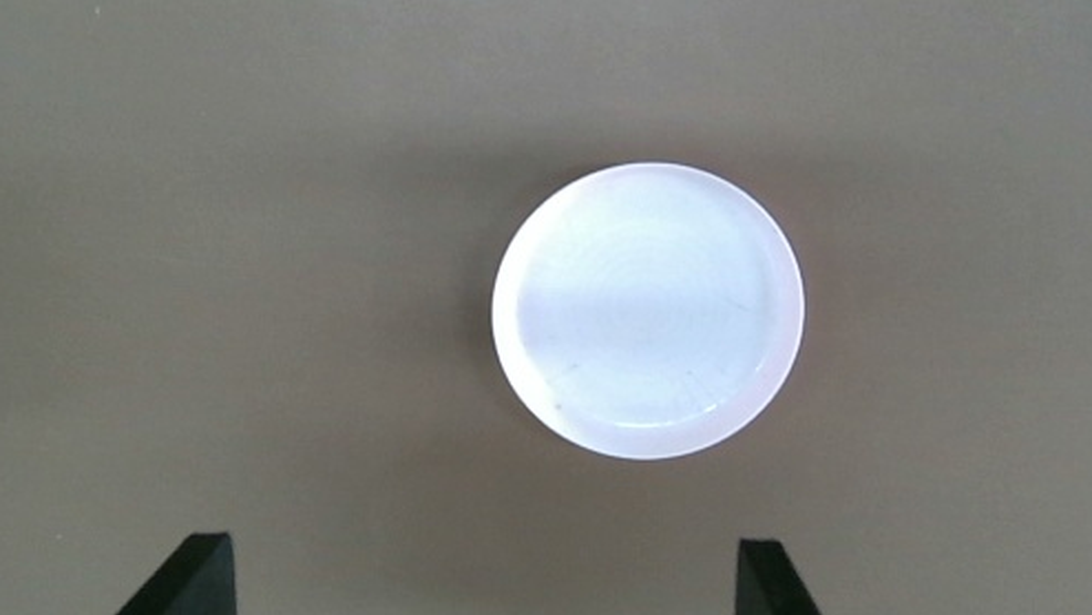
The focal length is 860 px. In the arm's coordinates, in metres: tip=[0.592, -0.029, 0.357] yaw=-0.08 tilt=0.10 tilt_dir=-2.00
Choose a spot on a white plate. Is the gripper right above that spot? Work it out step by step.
White plate: at (648, 288)
Where the gripper would land: (545, 223)
Gap right in the picture: about 0.063 m
Gap up in the picture: about -0.042 m
Picture right, in the arm's axes = (cos(yaw), sin(yaw)) = (cos(-0.08), sin(-0.08)) = (0.997, -0.080)
Picture up, in the arm's axes = (-sin(yaw), cos(yaw)) = (0.080, 0.997)
Move = gap right * picture right + gap up * picture up = 0.063 * (0.997, -0.080) + (-0.042) * (0.080, 0.997) = (0.059, -0.047) m
Goal = tip + move = (0.592, -0.029) + (0.059, -0.047) = (0.651, -0.076) m
Distance to move = sqrt(0.059^2 + (-0.047)^2) = 0.075 m
Lined up (within 0.02 m)? 0.075 >= 0.02, so no
